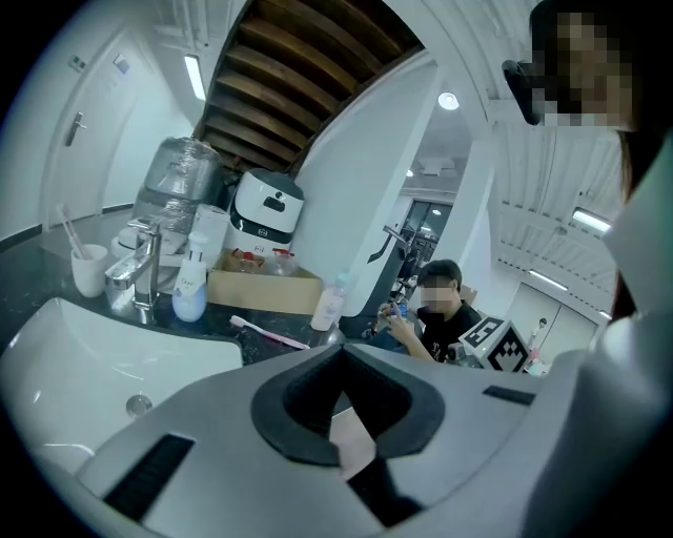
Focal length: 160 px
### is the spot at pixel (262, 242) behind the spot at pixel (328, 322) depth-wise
yep

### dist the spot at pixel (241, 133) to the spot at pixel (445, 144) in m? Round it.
4.9

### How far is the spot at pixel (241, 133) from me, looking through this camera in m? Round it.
1.3

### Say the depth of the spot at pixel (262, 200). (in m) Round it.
1.0

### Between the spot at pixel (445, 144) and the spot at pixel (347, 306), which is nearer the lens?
spot at pixel (347, 306)

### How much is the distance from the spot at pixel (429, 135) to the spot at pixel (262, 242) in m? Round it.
5.0

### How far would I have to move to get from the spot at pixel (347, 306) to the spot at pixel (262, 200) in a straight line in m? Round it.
1.0

